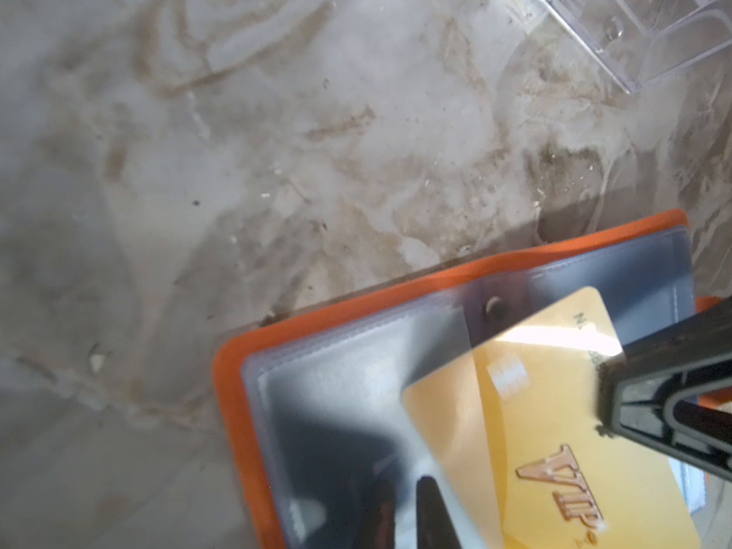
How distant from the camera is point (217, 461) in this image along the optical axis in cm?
9.3

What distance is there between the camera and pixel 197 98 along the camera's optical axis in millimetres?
87

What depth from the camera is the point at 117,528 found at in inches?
3.45

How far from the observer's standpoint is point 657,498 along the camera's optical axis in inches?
3.92

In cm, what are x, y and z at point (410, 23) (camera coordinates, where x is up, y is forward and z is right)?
(6.0, 10.2, 1.2)

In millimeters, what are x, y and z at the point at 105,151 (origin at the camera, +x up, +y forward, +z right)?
(22, 83, -50)

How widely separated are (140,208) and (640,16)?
0.538 feet

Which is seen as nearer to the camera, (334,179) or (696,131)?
(334,179)

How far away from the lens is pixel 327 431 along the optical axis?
97mm

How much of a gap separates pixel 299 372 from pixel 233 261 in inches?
1.10

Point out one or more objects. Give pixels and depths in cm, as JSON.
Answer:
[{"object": "gold-tan credit card", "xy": [567, 488], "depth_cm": 10.2}, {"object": "orange card holder", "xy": [240, 397], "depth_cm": 9.2}]

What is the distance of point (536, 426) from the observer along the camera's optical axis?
100 millimetres

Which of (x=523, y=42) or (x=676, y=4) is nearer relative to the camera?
(x=523, y=42)

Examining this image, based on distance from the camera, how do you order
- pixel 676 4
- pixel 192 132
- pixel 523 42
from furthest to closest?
pixel 676 4 → pixel 523 42 → pixel 192 132

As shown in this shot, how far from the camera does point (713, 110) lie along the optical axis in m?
0.15

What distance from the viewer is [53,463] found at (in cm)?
8.3

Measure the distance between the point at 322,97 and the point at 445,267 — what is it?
0.05 meters

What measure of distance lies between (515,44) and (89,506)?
149 mm
